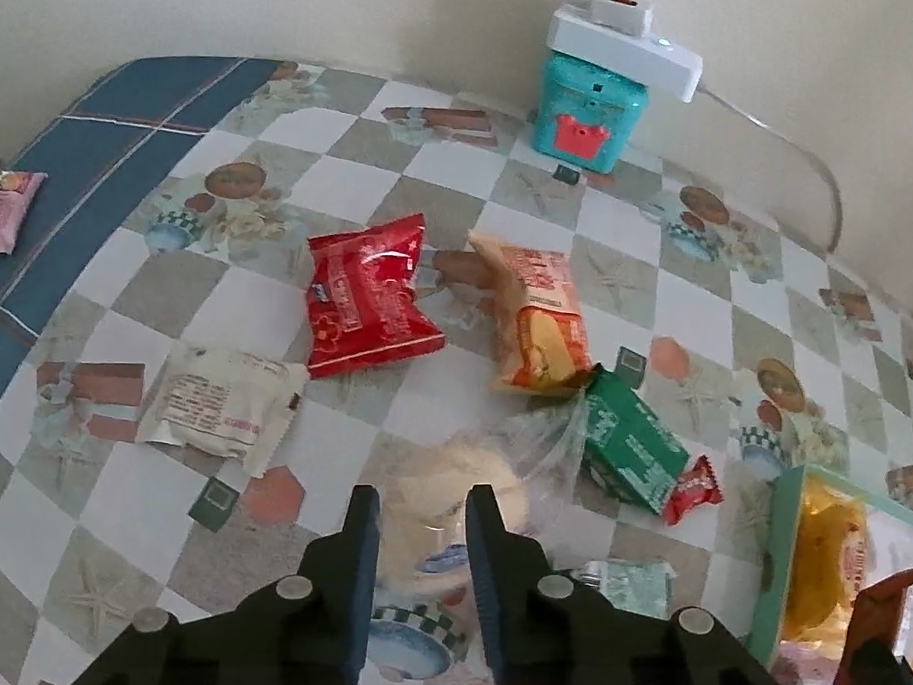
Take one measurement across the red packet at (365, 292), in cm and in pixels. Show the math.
Real size ~ 7.3 cm
Opposite edges: (355, 231), (379, 367)
Size in pixels = sqrt((379 - 355)**2 + (367 - 231)**2) = 138 px
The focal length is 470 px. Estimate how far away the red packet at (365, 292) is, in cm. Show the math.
Distance from the camera = focal length * real size / size in pixels = 470 * 7.3 / 138 = 24.9 cm
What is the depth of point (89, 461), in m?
0.218
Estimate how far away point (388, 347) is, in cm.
23.4
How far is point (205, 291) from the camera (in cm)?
27.0
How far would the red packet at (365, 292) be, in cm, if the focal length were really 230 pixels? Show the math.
Distance from the camera = focal length * real size / size in pixels = 230 * 7.3 / 138 = 12.2 cm
